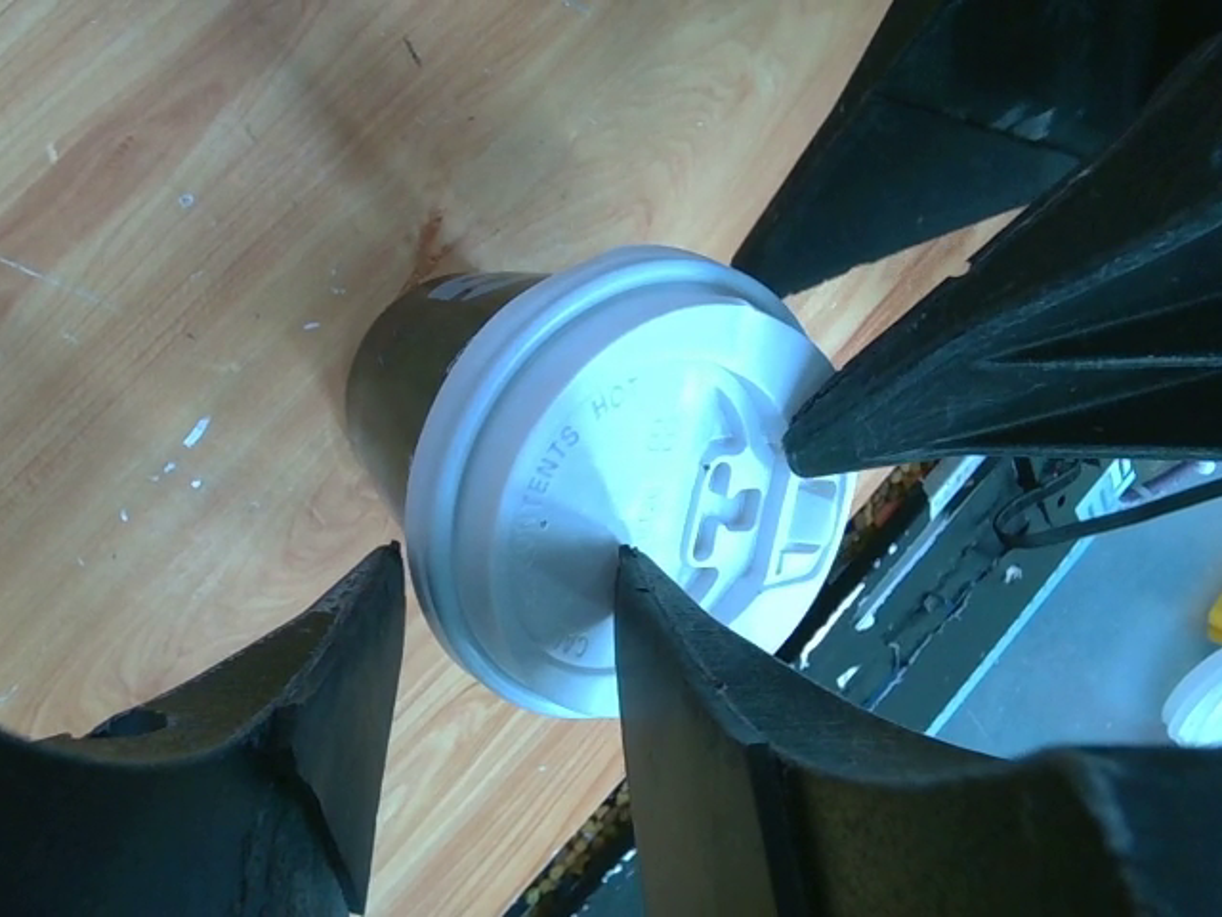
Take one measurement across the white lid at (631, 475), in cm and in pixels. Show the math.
Real span ≈ 7.2 cm
Edges: (410, 566), (795, 408)
Span in pixels = √((795 − 410)² + (566 − 408)²) = 416 px
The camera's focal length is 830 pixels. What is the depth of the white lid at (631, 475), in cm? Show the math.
Distance = focal length × real span ÷ span in pixels = 830 × 7.2 ÷ 416 = 14.4 cm
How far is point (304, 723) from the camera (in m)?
0.075
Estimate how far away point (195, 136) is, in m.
0.181
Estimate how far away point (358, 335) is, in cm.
21.3
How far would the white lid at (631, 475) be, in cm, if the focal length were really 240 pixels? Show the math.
Distance = focal length × real span ÷ span in pixels = 240 × 7.2 ÷ 416 = 4.2 cm
